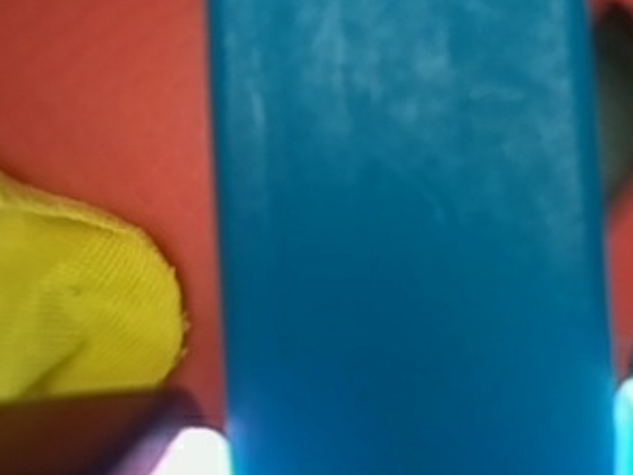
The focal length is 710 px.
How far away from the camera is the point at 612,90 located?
0.613 ft

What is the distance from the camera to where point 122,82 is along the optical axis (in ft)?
0.663

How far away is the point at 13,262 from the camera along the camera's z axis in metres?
0.203

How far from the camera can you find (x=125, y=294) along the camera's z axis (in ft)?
0.666

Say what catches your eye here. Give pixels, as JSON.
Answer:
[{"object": "blue block", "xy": [405, 283]}]

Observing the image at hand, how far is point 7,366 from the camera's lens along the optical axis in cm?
20.5

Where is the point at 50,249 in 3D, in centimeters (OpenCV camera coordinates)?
(-7.2, 0.3, 20.2)

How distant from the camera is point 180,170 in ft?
0.665

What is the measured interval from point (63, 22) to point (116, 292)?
7.6cm

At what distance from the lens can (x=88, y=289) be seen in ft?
0.665

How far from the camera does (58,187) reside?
0.673ft

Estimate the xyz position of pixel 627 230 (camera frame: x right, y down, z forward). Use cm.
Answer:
(9.0, -0.2, 19.6)
